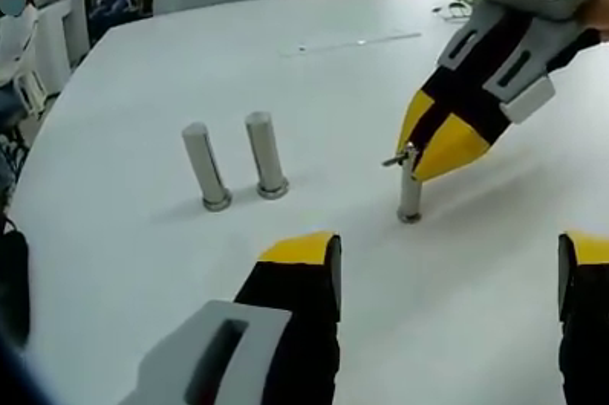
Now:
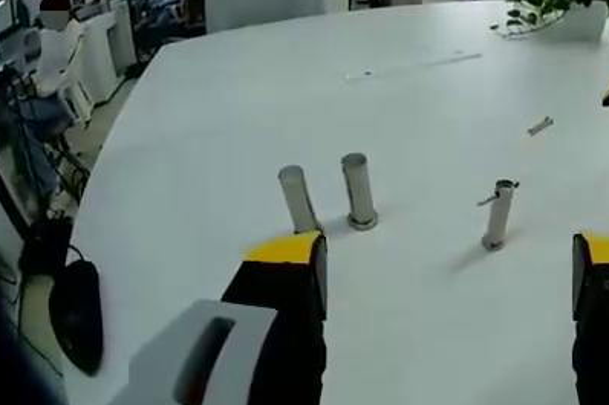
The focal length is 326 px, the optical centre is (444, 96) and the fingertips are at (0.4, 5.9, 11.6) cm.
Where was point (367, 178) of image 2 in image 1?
[274, 143]
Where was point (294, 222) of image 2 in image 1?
[202, 189]
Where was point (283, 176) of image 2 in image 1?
[187, 133]
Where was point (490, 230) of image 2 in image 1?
[404, 200]
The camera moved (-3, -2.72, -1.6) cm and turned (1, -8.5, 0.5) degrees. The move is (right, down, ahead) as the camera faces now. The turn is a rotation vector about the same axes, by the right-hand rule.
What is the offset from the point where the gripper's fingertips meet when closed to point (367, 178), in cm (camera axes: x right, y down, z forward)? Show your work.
In image 1: (274, 143)
Lens distortion: too large to triangulate
Depth ≈ 23.9 cm
Right of the camera ≈ -5.9 cm
Down from the camera ≈ 6.2 cm
Offset = (right, down, depth) - fingertips = (-5.9, 6.2, 23.9) - (0.4, 5.9, 11.6) = (-6.3, 0.3, 12.3) cm
Between the fingers? no
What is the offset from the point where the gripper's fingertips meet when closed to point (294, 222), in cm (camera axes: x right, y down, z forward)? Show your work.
In image 1: (202, 189)
Lens distortion: large, but it mostly cancels out here
With the camera's turn undone = (202, 189) rotated by (-1, 8.5, -0.5) degrees = (270, 188)
Shift in y = 188 - 222 = -34 px
Pixels from centre = 188 - 96 = 92 px
Depth = (focal length · move down - pixels from centre · move ahead) / shift = (326 · (-2.72) - 92 · (-1.6)) / (-34) = (-886.72 - (-147.2)) / (-34) = -739.52 / (-34) = 21.8 cm
Right of the camera ≈ -11.6 cm
Down from the camera ≈ 9.7 cm
Offset = (right, down, depth) - fingertips = (-11.6, 9.7, 21.8) - (0.4, 5.9, 11.6) = (-12.0, 3.8, 10.2) cm
Between the fingers? no
